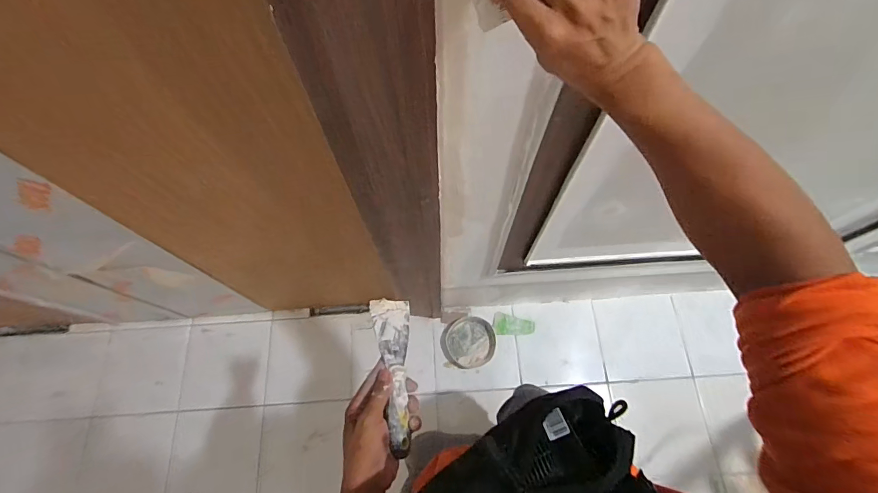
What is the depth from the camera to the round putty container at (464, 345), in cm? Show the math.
Edge pixels: (440, 342), (496, 342)
Real size across the view ~ 20.9 cm
Size in the image = 496 - 440 = 56 px
Focal length ~ 410 px
Depth = focal length * real size / size in the image = 410 * 20.9 / 56 = 153.0 cm
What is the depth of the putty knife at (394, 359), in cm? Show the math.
Edge pixels: (392, 299), (394, 456)
Real size across the view ~ 20.6 cm
Size in the image = sqrt((394 - 392)**2 + (456 - 299)**2) = 157 px
Depth = focal length * real size / size in the image = 410 * 20.6 / 157 = 53.8 cm
